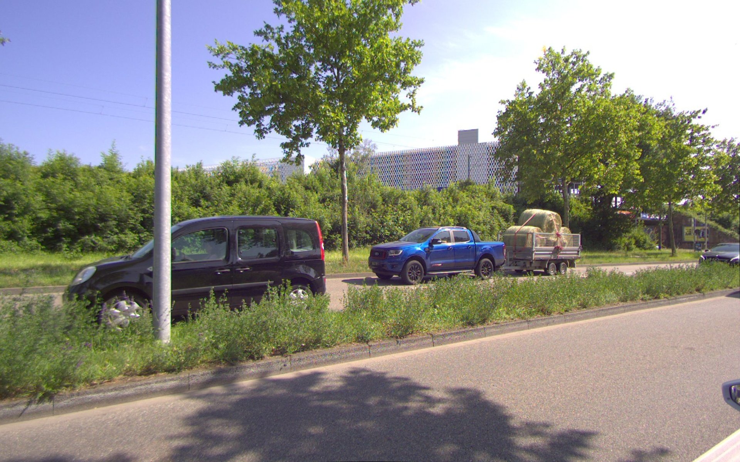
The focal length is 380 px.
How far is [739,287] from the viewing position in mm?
11226

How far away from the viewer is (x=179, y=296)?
20.2 ft

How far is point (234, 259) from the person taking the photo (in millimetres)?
6424

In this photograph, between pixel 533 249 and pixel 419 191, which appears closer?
pixel 533 249

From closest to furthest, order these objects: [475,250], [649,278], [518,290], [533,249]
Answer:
[518,290] < [649,278] < [475,250] < [533,249]

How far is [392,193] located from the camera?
36.1m

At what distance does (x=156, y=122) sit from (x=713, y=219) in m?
93.4

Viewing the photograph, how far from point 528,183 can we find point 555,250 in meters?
7.84

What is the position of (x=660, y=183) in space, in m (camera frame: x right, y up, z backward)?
(21.57, 3.60, -28.51)

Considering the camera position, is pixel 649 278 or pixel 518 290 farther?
pixel 649 278

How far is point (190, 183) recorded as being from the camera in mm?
25055

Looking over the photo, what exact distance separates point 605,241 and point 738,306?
137 ft

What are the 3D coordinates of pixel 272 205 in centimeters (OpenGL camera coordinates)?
(-755, 202, -2852)

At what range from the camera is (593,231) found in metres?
43.8

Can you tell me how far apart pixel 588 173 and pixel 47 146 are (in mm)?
34694

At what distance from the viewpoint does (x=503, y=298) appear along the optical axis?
6863 millimetres

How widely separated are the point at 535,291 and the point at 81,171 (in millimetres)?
28120

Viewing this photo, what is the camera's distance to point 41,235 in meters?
19.6

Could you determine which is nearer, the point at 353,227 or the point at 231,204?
the point at 231,204

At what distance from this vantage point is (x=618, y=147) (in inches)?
757

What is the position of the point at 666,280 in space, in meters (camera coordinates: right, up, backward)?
(7.18, -1.10, -9.28)

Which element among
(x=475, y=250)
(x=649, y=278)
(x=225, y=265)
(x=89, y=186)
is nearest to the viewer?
(x=225, y=265)

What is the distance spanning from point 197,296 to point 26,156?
25.8 metres
